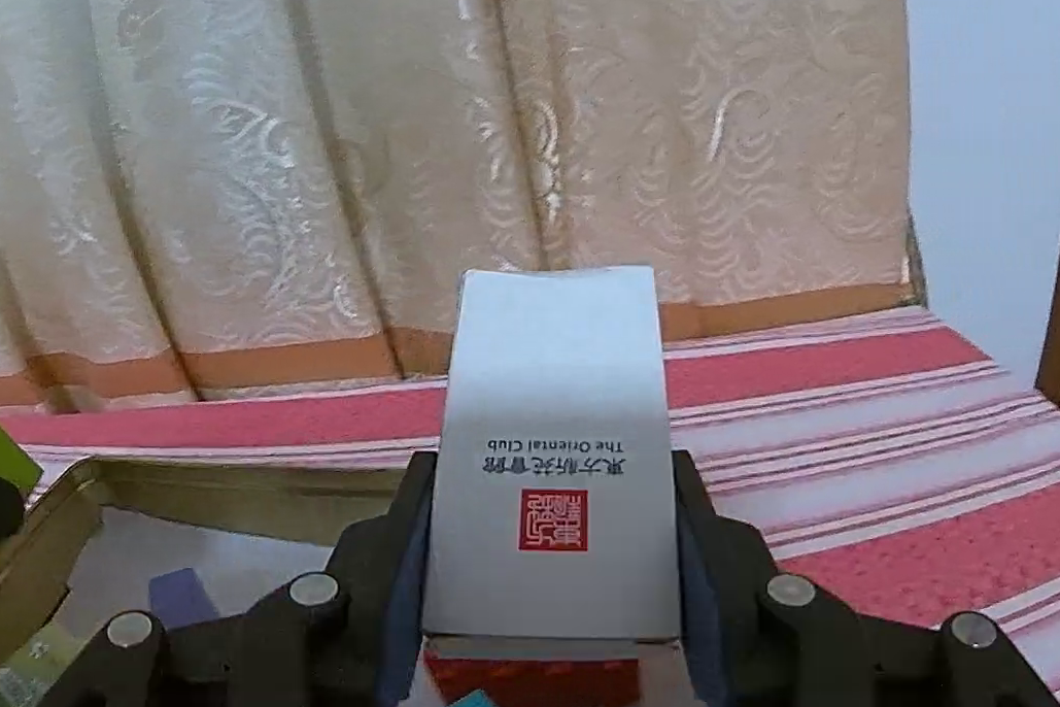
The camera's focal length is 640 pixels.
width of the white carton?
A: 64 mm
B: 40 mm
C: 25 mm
B
